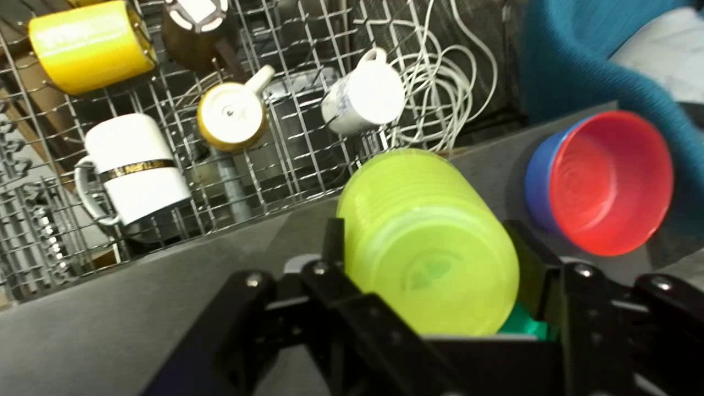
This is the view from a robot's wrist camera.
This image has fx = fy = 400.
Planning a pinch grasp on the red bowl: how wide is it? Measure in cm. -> The span of the red bowl from edge to edge is 11.9 cm.
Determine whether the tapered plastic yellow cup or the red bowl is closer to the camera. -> Checking the tapered plastic yellow cup against the red bowl, the one with less depth is the tapered plastic yellow cup.
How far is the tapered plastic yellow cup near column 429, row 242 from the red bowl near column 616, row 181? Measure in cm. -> Taking depth into account, the tapered plastic yellow cup and the red bowl are 33.5 cm apart.
